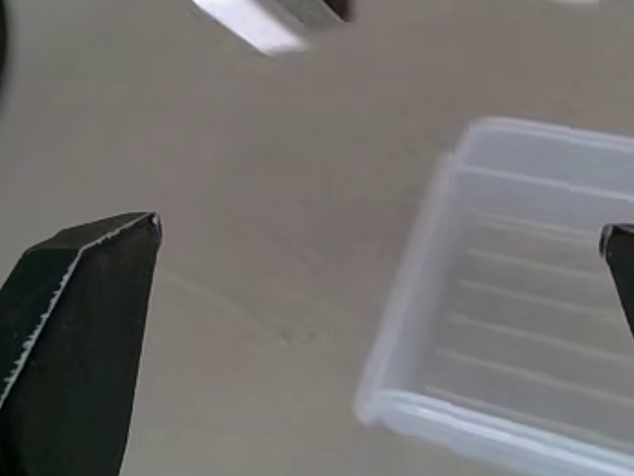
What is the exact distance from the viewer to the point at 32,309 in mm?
69

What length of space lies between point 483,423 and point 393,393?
2.9cm

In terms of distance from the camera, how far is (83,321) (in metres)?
0.075

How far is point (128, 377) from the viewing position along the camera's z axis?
9.0 cm

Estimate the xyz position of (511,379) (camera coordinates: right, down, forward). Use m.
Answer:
(0.063, 0.045, 0.239)

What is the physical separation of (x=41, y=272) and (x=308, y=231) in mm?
214

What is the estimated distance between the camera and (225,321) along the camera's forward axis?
0.271 metres

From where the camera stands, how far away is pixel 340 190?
11.57 inches

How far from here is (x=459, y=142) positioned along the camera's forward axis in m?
0.297

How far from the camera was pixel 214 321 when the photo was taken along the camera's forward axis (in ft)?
0.890

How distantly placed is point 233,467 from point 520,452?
9.1cm

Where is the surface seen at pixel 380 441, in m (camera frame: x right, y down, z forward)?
(0.020, 0.064, 0.236)

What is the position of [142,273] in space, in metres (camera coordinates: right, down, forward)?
(-0.023, 0.005, 0.097)

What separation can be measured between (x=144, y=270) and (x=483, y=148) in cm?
17.7

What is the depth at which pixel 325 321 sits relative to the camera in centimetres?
26.4

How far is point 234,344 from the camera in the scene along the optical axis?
26.5 centimetres

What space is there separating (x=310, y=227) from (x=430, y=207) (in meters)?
0.047
